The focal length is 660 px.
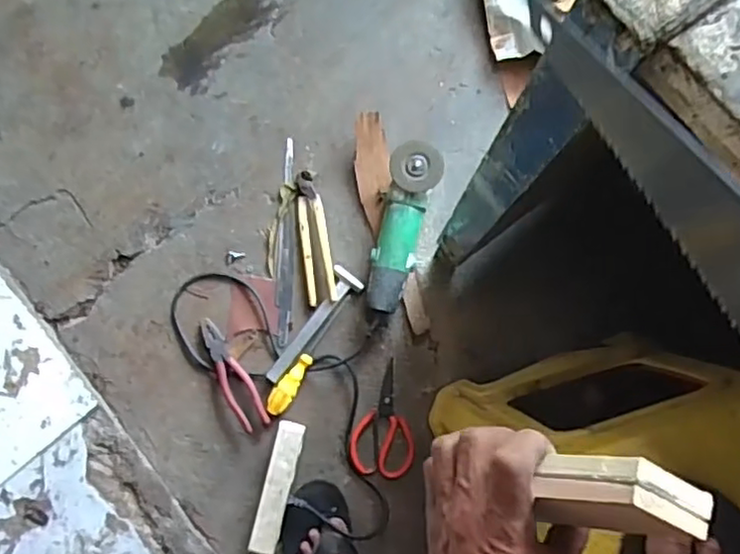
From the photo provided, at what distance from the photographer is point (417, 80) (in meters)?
1.104

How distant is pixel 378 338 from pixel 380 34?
50.6cm

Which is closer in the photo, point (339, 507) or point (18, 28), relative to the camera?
point (339, 507)

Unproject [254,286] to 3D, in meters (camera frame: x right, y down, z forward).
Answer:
(-0.192, 0.016, 1.070)

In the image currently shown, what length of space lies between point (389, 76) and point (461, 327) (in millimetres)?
430

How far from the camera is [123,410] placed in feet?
3.473

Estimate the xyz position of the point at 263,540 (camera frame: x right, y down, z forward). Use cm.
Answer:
(-16.1, 39.5, 97.0)

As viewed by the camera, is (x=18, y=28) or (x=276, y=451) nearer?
(x=276, y=451)

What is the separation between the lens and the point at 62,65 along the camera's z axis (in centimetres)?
112.3

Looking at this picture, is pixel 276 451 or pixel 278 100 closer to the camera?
pixel 276 451

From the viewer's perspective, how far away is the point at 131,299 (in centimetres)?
107.9

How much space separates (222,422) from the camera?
3.432 ft

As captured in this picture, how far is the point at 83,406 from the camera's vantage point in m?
1.042

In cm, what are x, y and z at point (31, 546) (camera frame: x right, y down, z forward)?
(-54.2, 43.2, 100.9)

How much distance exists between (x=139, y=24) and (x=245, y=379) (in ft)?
2.034

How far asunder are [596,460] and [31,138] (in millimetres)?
1084

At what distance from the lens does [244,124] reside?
1103mm

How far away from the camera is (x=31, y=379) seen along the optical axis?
41.24 inches

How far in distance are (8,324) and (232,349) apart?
383 millimetres

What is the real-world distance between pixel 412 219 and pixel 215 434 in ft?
1.534

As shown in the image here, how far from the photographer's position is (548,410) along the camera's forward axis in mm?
1018
